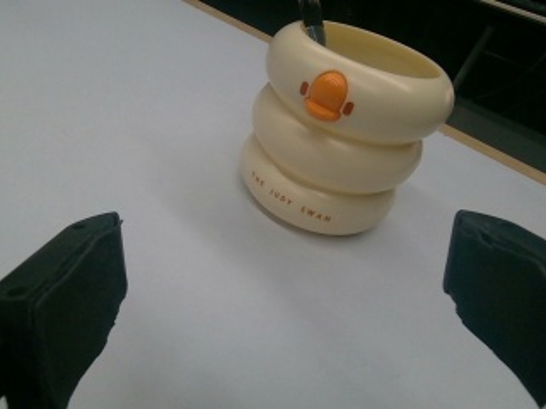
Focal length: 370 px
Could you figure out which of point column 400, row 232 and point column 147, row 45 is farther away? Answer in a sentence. That would be point column 147, row 45.
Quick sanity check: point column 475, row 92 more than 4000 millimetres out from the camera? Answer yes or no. no
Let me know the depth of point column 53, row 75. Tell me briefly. Maybe 287 millimetres.
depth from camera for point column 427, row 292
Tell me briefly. Close to 213 millimetres.
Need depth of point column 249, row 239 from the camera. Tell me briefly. Approximately 207 millimetres.
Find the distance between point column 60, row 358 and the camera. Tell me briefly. 62 millimetres or so.
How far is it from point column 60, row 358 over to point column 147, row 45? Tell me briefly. approx 395 millimetres
